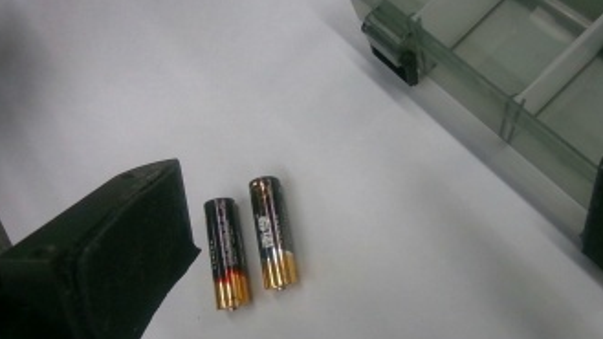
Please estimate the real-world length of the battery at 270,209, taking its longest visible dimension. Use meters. Approximately 0.049 m
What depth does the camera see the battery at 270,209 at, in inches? Approximately 6.8 in
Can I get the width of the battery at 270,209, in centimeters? Approximately 1.3 cm
